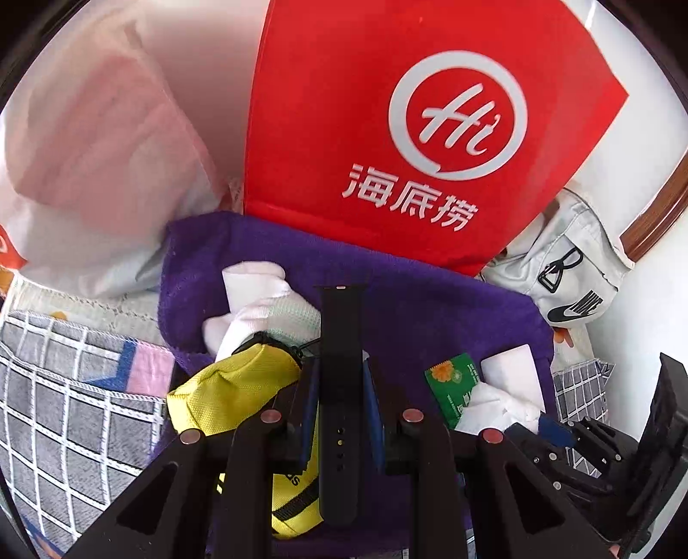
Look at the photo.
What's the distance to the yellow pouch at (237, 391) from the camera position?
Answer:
About 9.7 cm from the camera.
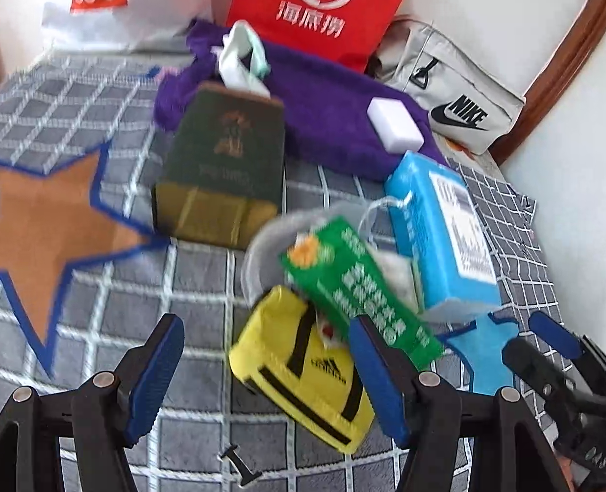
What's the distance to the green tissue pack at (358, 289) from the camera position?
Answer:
About 19.2 cm from the camera.
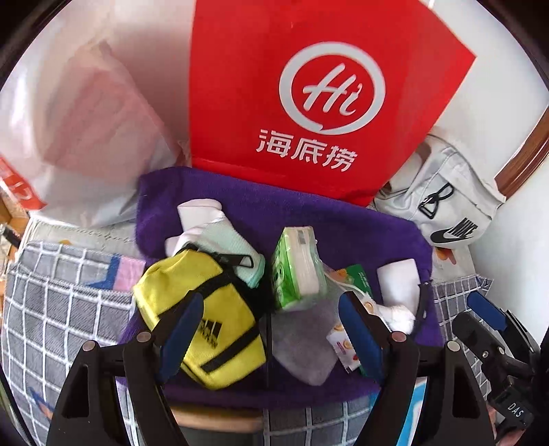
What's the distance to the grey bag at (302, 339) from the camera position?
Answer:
About 18.4 cm from the camera.
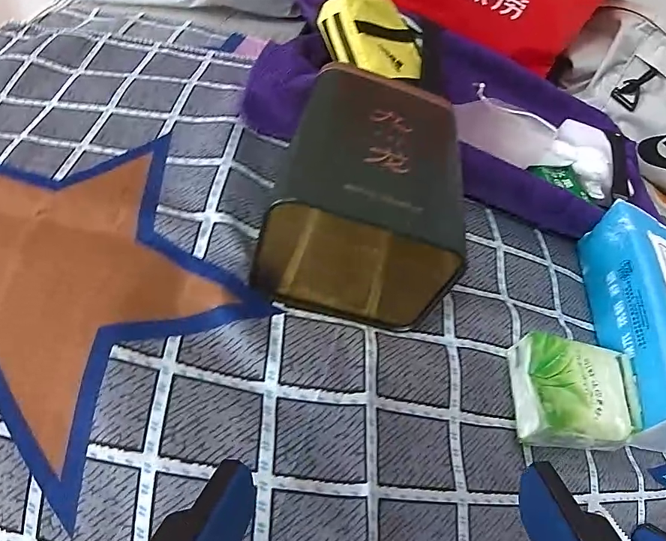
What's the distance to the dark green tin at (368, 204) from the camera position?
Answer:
About 17.1 cm from the camera.
